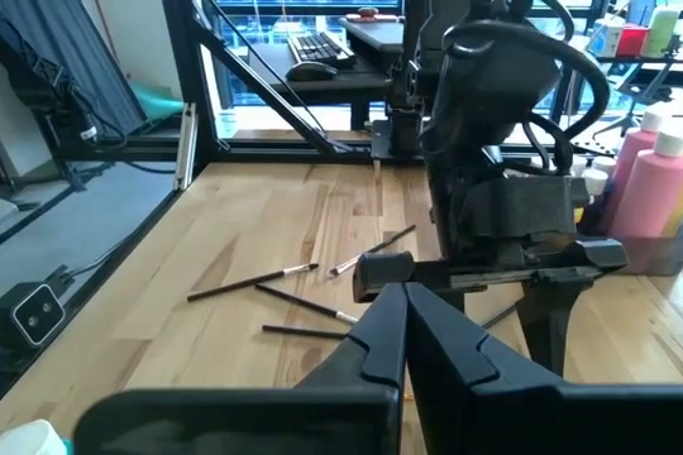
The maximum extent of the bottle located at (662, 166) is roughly 0.117 m.
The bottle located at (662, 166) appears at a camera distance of 0.422 m.
